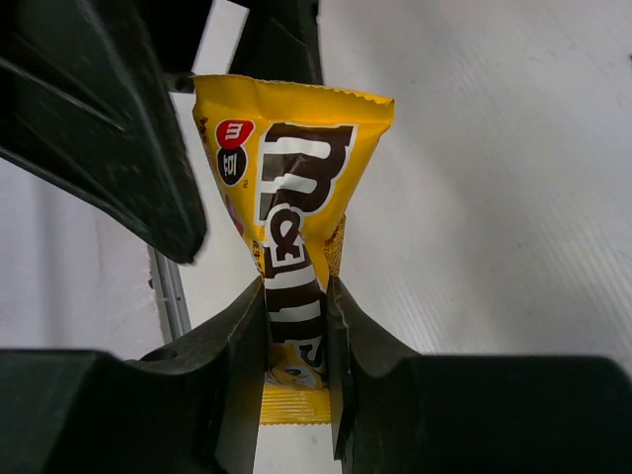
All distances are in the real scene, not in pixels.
Judging from the image, how far is the point at (511, 190) from the point at (599, 119)? Answer: 59 millimeters
Judging from the image, how far is the point at (400, 412) from the point at (62, 112)? Answer: 112 millimeters
Judging from the image, how far is the point at (540, 318) from the point at (421, 69)? Answer: 192 millimeters
Who is nearer to the camera, the point at (62, 112) or the point at (540, 318)? Answer: The point at (62, 112)
